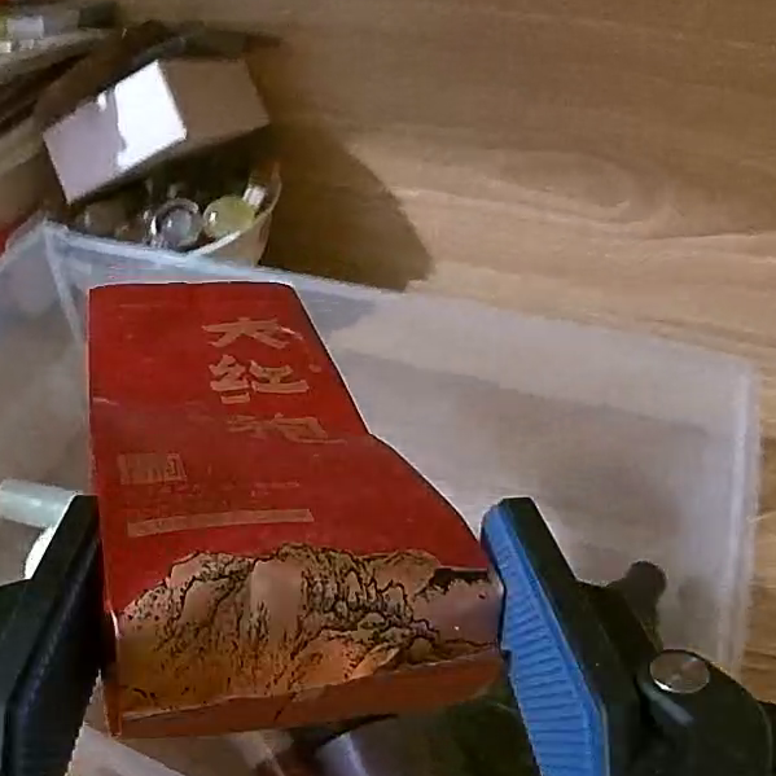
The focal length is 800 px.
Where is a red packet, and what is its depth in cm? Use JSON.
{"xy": [285, 573], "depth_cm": 10.0}
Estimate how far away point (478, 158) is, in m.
0.336
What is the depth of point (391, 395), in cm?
26.8
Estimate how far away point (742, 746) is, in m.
0.061
